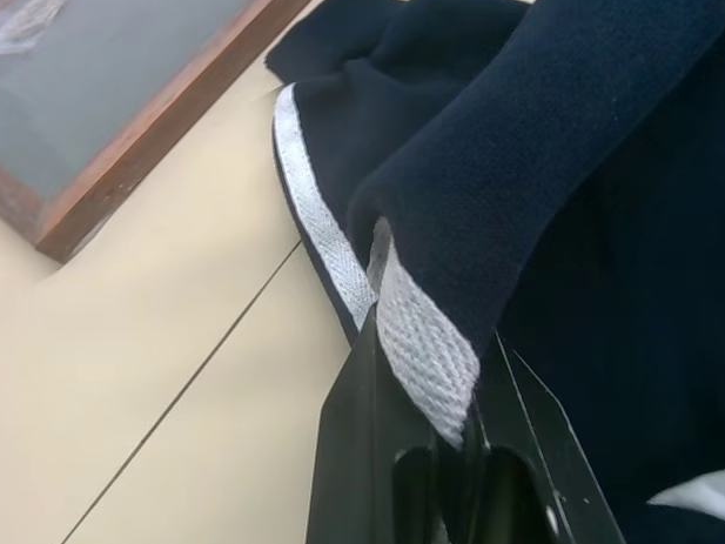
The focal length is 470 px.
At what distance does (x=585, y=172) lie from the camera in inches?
2.62

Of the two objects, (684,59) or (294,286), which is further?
(294,286)

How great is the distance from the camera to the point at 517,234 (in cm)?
6.0

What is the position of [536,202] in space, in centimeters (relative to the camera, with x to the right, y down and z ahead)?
(2.3, -0.9, 6.2)

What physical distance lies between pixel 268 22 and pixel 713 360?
0.829 feet

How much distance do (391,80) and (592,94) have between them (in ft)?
0.306

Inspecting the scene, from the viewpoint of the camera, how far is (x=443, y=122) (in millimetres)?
68

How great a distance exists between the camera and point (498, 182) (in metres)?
0.060

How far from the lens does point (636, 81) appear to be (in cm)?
6.8

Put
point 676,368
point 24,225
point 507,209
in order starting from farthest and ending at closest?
point 24,225 → point 676,368 → point 507,209

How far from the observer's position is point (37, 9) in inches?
14.64

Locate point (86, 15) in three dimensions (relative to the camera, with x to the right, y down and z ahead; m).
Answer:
(-0.206, -0.192, 0.343)

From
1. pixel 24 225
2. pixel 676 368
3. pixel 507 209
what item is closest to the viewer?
pixel 507 209

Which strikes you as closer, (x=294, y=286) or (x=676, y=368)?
(x=676, y=368)

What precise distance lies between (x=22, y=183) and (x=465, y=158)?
27.9cm

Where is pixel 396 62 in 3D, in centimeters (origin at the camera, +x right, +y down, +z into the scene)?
(1.1, -7.0, 15.4)

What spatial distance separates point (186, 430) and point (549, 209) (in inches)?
5.75

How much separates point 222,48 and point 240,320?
6.14 inches

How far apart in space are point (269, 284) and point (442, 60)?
101 millimetres

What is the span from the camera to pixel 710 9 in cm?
7.3

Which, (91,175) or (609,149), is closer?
(609,149)

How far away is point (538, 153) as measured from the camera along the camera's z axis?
0.062 metres

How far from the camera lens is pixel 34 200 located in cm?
25.6
